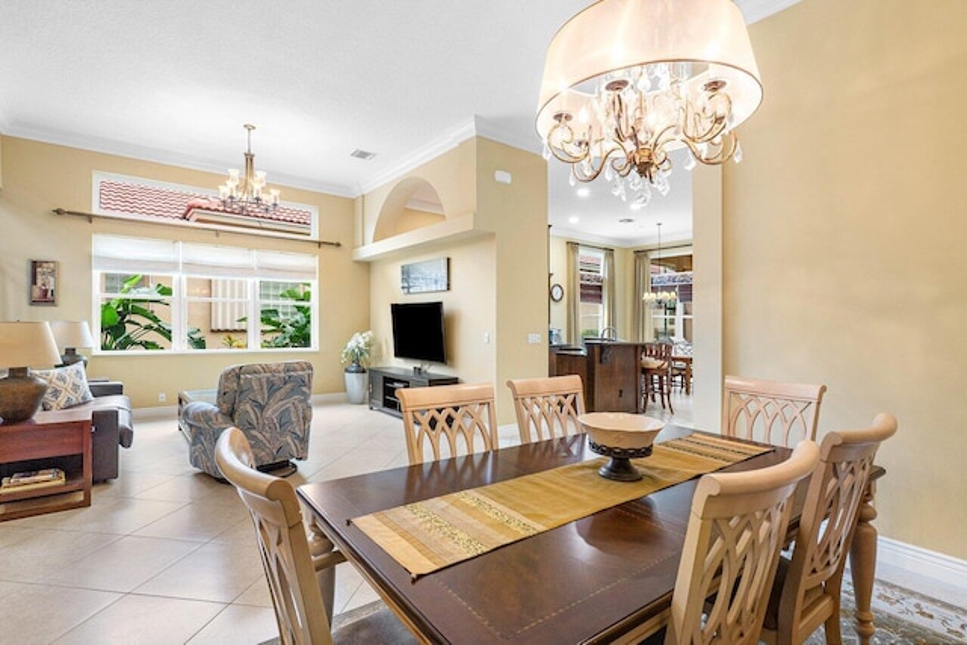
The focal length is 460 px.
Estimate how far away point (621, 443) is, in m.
1.527
